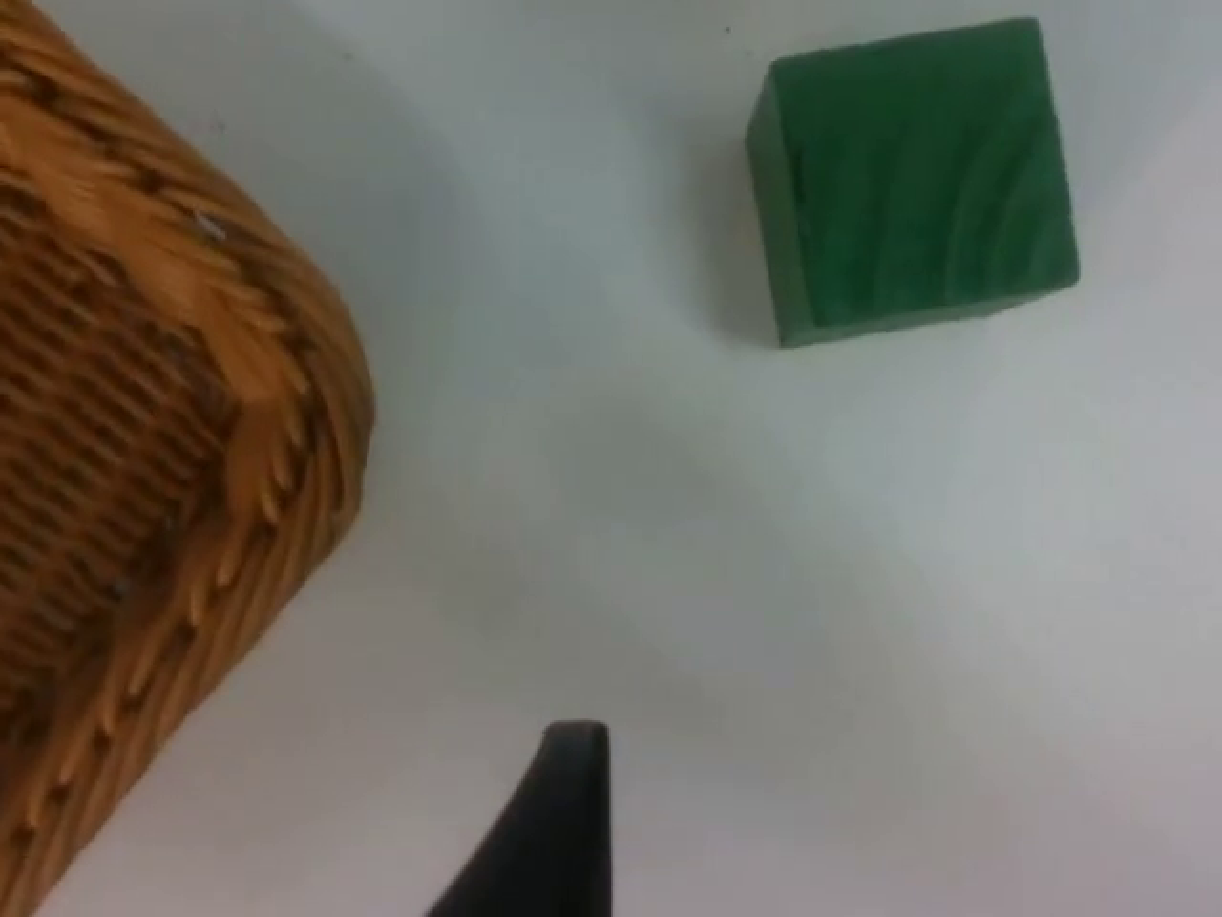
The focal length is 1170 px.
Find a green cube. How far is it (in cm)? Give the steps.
Position in the image: (909, 161)
Edges: (758, 207), (1063, 156)
Size in pixels = √((1063 − 758)² + (207 − 156)²) = 309 px
Physical size ≈ 6.1 cm
Distance from the camera = focal length × physical size ÷ size in pixels = 1170 × 6.1 ÷ 309 = 23.1 cm
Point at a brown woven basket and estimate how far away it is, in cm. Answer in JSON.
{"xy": [188, 402], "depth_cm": 24.9}
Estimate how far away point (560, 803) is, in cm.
9.6
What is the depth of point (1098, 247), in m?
0.26
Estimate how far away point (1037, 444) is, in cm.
26.0
